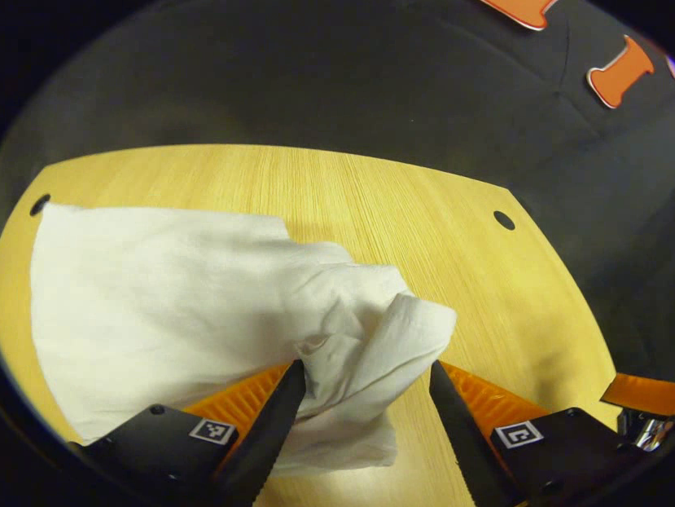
I want to know how far the table at 370,197 is from the camera. 15.0 inches.
Where along the depth axis is the spot at 318,76, counting from the camera? 10.6 inches.
depth check: the spot at 317,63 beyond the spot at 327,191? Answer yes or no. No.
